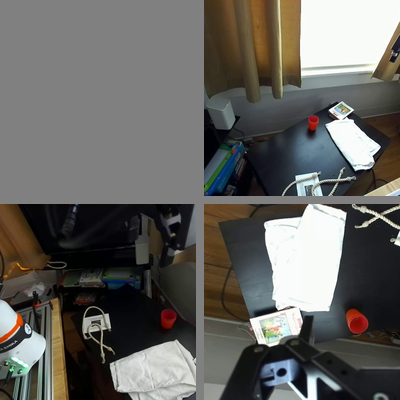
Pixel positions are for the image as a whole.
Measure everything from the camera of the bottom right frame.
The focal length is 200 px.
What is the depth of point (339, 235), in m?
0.74
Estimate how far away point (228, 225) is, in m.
0.69
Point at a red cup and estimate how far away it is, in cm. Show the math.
Location: (356, 321)
Edge pixels: (346, 312), (365, 330)
Apparent size = √((365 - 346)² + (330 - 312)²) = 26 px
Physical size ≈ 11.0 cm
Distance = focal length · physical size / apparent size = 200 · 11.0 / 26 = 84.6 cm
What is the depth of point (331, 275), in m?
0.78
